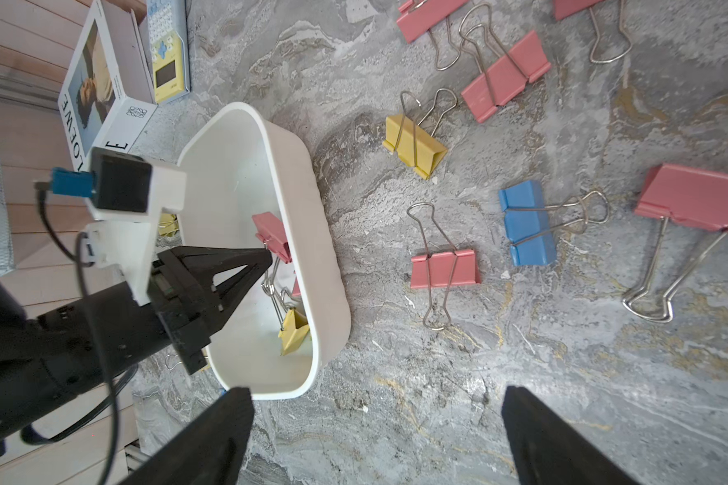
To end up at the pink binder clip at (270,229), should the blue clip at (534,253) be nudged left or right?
left

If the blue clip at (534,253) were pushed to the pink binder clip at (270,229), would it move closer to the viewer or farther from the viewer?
farther

